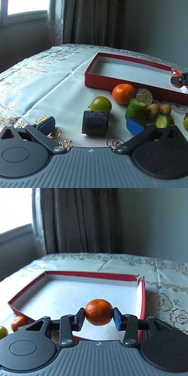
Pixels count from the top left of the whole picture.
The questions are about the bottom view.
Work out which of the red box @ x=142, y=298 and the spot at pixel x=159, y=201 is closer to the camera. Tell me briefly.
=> It looks like the red box @ x=142, y=298 is nearer.
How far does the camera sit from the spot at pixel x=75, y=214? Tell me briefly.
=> Its depth is about 75.5 cm.
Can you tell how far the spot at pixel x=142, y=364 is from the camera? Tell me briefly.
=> Looks like 3.6 cm.
